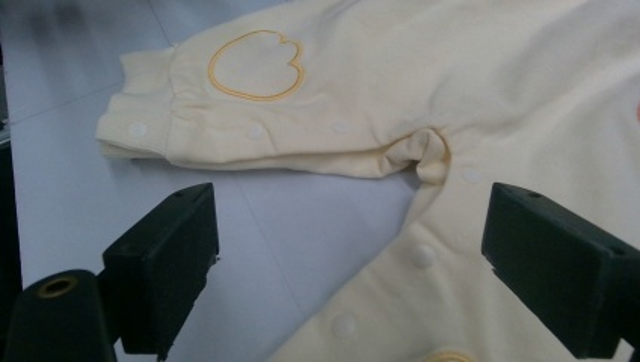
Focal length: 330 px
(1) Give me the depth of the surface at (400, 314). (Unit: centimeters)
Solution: I'd say 12.5cm.
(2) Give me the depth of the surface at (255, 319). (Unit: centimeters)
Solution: I'd say 14.1cm.
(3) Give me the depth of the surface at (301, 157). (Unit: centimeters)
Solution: I'd say 16.6cm.
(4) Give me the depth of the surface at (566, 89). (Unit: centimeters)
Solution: I'd say 17.9cm.
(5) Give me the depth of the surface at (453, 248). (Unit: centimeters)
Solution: I'd say 13.3cm.
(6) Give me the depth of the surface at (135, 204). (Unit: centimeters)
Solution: I'd say 17.1cm.
